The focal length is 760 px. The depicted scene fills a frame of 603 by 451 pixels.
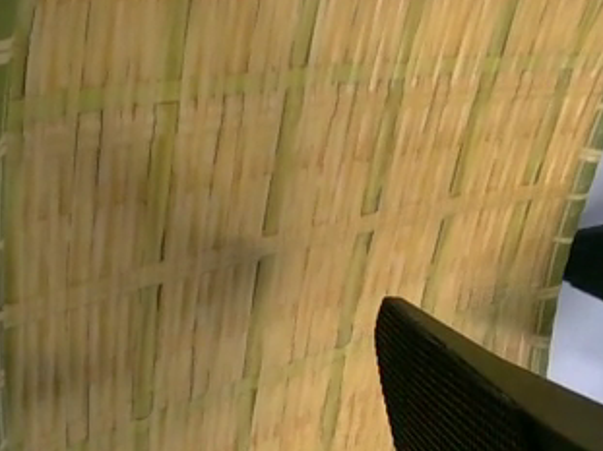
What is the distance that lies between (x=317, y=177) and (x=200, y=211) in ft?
0.110

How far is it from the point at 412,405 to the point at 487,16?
11.5 cm

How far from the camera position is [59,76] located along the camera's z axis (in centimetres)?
13.0

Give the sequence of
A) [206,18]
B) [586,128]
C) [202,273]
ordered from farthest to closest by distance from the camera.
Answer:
[586,128], [202,273], [206,18]

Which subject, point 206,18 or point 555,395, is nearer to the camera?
point 555,395

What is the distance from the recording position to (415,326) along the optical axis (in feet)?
0.417

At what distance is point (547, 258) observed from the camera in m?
0.272

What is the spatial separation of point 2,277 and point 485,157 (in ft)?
0.472

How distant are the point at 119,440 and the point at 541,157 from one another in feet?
0.503

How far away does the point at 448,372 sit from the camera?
0.363 ft

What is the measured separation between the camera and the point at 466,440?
104 millimetres

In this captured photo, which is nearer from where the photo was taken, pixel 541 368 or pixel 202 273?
pixel 202 273

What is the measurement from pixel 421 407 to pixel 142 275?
6.9cm

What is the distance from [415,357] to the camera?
12.6 centimetres

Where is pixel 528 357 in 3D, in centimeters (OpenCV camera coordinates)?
(8.1, 4.8, 29.0)

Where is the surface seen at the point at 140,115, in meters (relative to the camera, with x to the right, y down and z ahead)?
(-0.031, -0.022, 0.145)

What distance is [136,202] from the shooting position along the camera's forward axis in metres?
0.153

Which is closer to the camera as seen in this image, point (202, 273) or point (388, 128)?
point (202, 273)

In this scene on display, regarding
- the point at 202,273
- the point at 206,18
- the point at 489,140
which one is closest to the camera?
the point at 206,18

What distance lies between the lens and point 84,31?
130 mm

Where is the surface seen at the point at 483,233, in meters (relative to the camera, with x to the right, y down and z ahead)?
(0.055, 0.002, 0.245)

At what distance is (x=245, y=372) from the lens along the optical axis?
7.88 inches
